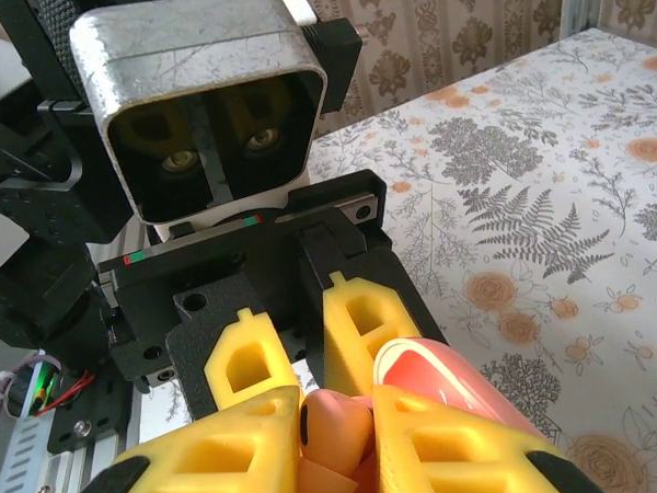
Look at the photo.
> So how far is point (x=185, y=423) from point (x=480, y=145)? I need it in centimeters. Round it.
Estimated: 43 centimeters.
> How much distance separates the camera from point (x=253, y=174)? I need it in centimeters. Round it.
Its depth is about 10 centimeters.
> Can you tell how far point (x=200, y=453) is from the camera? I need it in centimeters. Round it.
7 centimeters from the camera.
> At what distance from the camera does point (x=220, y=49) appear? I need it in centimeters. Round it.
7 centimeters or so.
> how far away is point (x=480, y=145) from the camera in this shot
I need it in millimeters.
Somewhere near 507 millimeters.
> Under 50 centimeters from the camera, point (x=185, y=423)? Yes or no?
Yes
